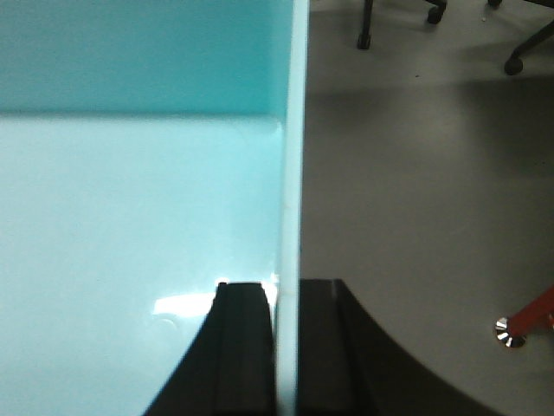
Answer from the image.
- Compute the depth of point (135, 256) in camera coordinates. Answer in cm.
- 20.6 centimetres
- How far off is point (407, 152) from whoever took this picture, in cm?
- 147.0 centimetres
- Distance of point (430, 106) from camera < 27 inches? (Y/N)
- N
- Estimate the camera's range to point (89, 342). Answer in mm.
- 202 millimetres
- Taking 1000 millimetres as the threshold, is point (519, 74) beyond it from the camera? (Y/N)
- Y
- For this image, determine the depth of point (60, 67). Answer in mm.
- 227 millimetres
